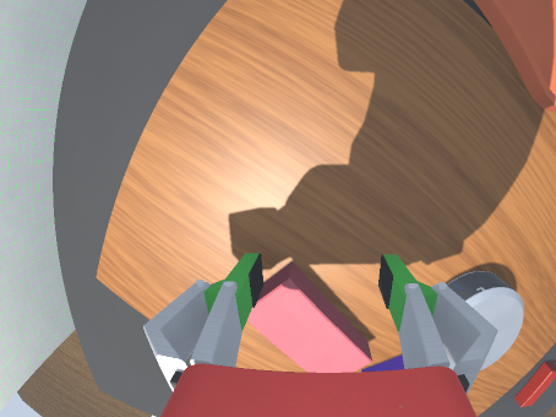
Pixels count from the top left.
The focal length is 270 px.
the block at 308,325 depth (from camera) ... 15.8 cm
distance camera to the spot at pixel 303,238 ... 17.3 cm
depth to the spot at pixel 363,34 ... 13.8 cm
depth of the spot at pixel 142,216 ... 18.5 cm
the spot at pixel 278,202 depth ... 17.0 cm
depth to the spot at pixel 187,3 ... 14.8 cm
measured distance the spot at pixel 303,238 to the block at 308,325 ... 5.6 cm
